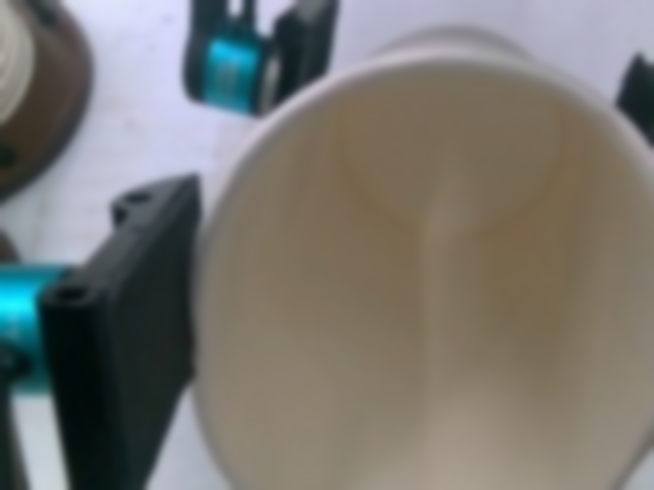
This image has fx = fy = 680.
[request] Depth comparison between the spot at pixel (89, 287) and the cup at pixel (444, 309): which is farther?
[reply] The cup at pixel (444, 309).
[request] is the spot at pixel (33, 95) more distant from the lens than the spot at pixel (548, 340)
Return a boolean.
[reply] True
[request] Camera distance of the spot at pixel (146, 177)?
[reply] 26.6cm.
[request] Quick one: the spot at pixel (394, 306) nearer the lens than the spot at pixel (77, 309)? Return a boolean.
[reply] False
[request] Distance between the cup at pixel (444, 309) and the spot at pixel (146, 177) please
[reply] 16.3cm.
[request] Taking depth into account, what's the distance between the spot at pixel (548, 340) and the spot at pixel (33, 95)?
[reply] 23.5cm.
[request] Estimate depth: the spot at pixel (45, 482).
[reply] 23.6cm.
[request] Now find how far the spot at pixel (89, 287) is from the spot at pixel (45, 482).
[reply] 19.3cm.
